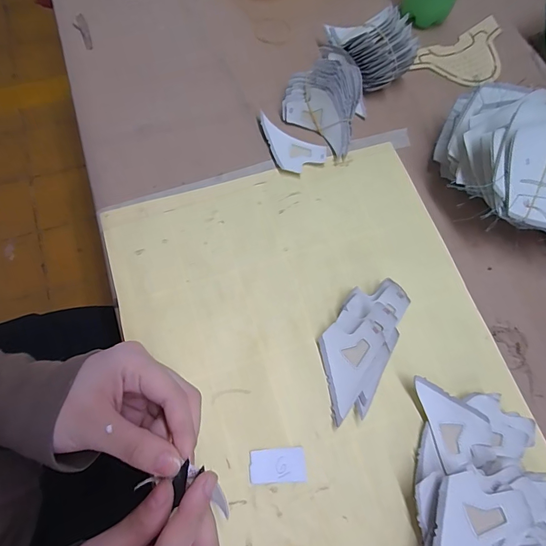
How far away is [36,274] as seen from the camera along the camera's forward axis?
1071 mm

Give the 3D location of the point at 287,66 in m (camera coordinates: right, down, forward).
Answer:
(0.017, -0.243, 0.432)

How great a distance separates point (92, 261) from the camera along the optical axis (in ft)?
3.566

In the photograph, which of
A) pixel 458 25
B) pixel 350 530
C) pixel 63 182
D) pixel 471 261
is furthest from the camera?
pixel 63 182

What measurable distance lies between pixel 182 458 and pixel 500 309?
31.3 cm

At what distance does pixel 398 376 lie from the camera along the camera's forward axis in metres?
0.324

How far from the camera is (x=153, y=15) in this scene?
45.0 cm

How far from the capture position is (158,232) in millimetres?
355

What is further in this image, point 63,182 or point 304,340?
point 63,182

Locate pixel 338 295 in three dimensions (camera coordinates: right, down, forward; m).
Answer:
(0.062, 0.021, 0.345)

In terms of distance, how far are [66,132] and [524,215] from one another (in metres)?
1.275

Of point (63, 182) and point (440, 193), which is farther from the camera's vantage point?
point (63, 182)

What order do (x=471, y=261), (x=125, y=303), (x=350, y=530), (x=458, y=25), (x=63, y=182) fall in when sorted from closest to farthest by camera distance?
(x=350, y=530) → (x=125, y=303) → (x=471, y=261) → (x=458, y=25) → (x=63, y=182)

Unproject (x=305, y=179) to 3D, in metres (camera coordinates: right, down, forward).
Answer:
(0.034, -0.098, 0.386)

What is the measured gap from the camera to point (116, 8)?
45.1 centimetres

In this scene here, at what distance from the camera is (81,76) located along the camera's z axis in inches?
16.01

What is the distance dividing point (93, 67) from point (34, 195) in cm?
88.3

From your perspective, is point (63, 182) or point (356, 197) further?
point (63, 182)

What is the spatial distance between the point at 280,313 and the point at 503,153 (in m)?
0.231

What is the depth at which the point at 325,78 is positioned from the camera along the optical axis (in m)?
0.374

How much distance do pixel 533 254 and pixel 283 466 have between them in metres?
0.313

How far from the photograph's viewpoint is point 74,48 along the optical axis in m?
0.418

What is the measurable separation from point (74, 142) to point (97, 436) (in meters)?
1.203
